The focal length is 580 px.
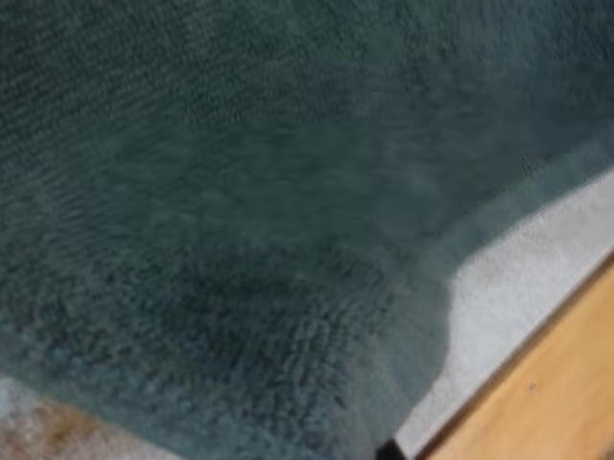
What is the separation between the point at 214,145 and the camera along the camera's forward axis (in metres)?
0.121

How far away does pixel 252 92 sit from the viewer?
0.124 metres

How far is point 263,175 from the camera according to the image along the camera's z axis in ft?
0.420

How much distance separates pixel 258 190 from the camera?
0.419ft

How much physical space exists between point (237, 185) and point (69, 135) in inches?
1.36

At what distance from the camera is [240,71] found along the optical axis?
0.121 m

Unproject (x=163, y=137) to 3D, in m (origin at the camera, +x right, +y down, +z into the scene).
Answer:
(-0.030, -0.020, 0.115)

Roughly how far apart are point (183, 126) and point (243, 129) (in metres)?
0.013

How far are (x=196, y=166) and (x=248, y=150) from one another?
0.49 inches

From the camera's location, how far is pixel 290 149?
0.131m

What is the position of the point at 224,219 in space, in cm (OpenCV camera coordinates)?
(-2.0, -0.4, 12.3)

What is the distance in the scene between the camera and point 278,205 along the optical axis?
0.427ft

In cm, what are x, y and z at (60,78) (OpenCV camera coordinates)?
(-4.4, -2.8, 10.1)

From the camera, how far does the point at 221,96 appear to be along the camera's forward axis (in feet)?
0.395

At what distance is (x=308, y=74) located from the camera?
0.131m

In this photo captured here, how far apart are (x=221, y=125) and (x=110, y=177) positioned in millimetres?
25

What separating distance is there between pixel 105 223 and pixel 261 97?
4.2cm

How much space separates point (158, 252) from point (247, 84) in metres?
0.040
